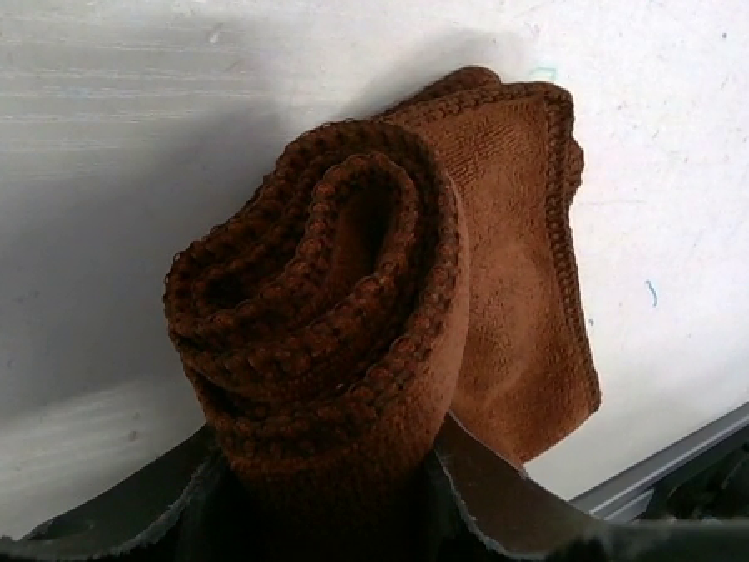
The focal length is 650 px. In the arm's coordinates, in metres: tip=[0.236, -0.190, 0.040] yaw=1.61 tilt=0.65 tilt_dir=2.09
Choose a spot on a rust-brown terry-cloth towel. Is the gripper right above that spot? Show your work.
Rust-brown terry-cloth towel: pixel (386, 290)
Going straight down, the gripper lands at: (277, 318)
Error right in the picture ≈ -0.010 m, ignoring height (the point only appears right of the landing spot because of the viewpoint)
Error up in the picture ≈ 0.045 m
Picture right, in the arm's axes = (cos(yaw), sin(yaw)) = (cos(1.61), sin(1.61)) = (-0.039, 0.999)
Picture up, in the arm's axes = (-sin(yaw), cos(yaw)) = (-0.999, -0.039)
Move = error right * picture right + error up * picture up = -0.010 * (-0.039, 0.999) + 0.045 * (-0.999, -0.039) = (-0.045, -0.012) m
Target = tip + move = (0.236, -0.190) + (-0.045, -0.012) = (0.191, -0.202) m
Length of the move = sqrt((-0.045)^2 + (-0.012)^2) = 0.047 m
Lined up (within 0.02 m)? 0.047 >= 0.02, so no
